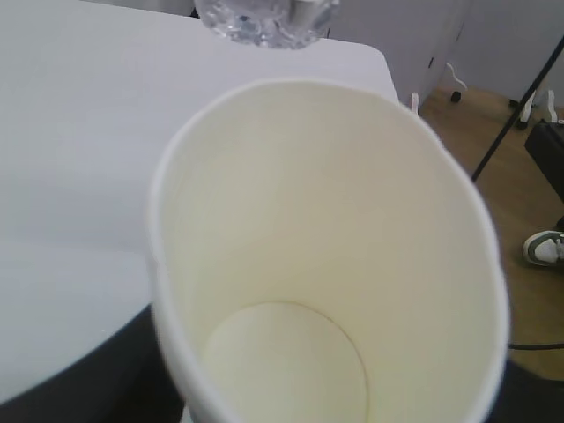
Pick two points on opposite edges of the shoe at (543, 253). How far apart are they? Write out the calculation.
Real size ≈ 10.1 cm
Opposite edges: (543, 232), (543, 265)
Size in pixels = 265 - 232 = 33 px
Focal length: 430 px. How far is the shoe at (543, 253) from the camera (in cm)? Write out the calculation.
Distance from the camera = focal length * real size / size in pixels = 430 * 10.1 / 33 = 131.6 cm
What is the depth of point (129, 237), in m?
0.245
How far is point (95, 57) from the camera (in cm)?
40.1
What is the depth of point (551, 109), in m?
1.885
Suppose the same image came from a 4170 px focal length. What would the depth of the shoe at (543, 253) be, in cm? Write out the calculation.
Distance from the camera = focal length * real size / size in pixels = 4170 * 10.1 / 33 = 1276.3 cm
